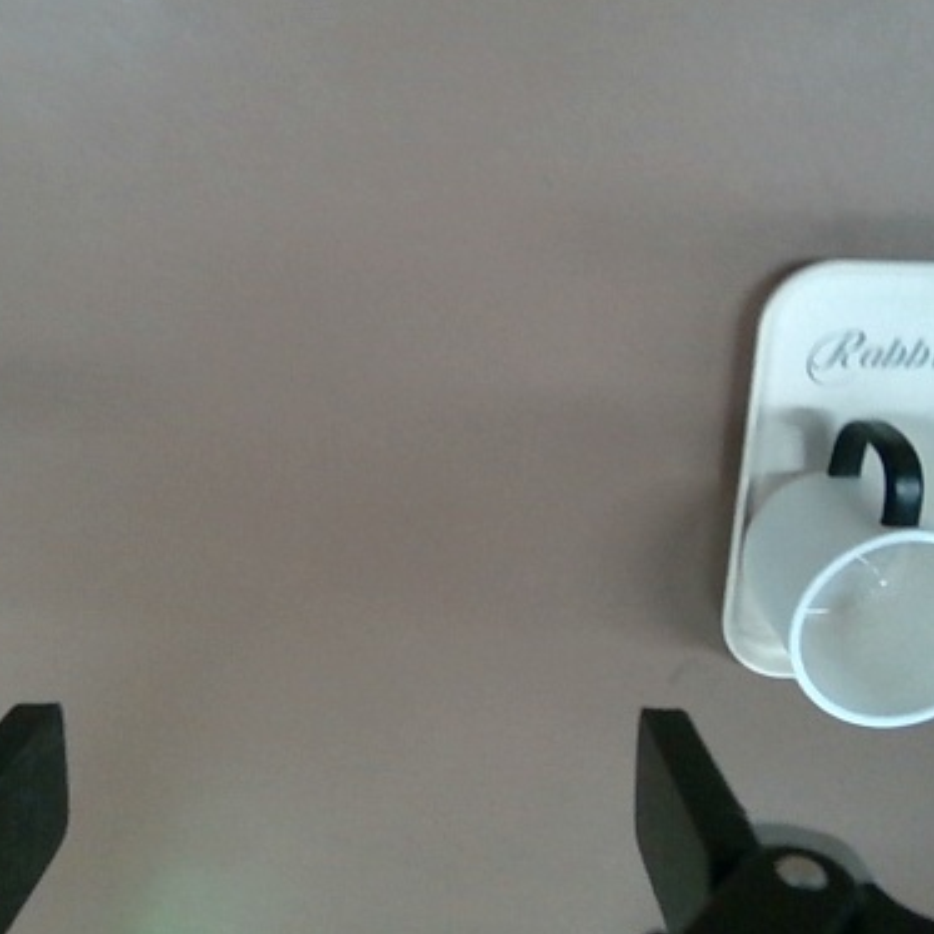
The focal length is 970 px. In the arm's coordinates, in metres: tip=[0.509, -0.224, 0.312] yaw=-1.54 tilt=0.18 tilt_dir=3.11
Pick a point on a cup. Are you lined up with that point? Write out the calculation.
Cup: pixel (885, 607)
Going straight down, the gripper lands at: (396, 347)
Gap right in the image ≈ 0.247 m
Gap up in the image ≈ -0.139 m
Image right, in the arm's axes = (cos(yaw), sin(yaw)) = (cos(-1.54), sin(-1.54)) = (0.031, -1.000)
Image up, in the arm's axes = (-sin(yaw), cos(yaw)) = (1.000, 0.031)
Move = gap right × image right + gap up × image up = 0.247 × (0.031, -1.000) + (-0.139) × (1.000, 0.031) = (-0.131, -0.251) m
Target = tip + move = (0.509, -0.224) + (-0.131, -0.251) = (0.378, -0.475) m
Length of the move = √((-0.131)² + (-0.251)²) = 0.283 m
Lined up (within 0.02 m)? 0.283 ≥ 0.02, so no
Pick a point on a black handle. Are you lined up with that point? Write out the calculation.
Black handle: pixel (900, 464)
Going straight down, the gripper lands at: (396, 347)
Gap right in the image ≈ 0.216 m
Gap up in the image ≈ -0.040 m
Image right, in the arm's axes = (cos(yaw), sin(yaw)) = (cos(-1.54), sin(-1.54)) = (0.031, -1.000)
Image up, in the arm's axes = (-sin(yaw), cos(yaw)) = (1.000, 0.031)
Move = gap right × image right + gap up × image up = 0.216 × (0.031, -1.000) + (-0.040) × (1.000, 0.031) = (-0.033, -0.217) m
Target = tip + move = (0.509, -0.224) + (-0.033, -0.217) = (0.476, -0.441) m
Length of the move = √((-0.033)² + (-0.217)²) = 0.219 m
Lined up (within 0.02 m)? 0.219 ≥ 0.02, so no
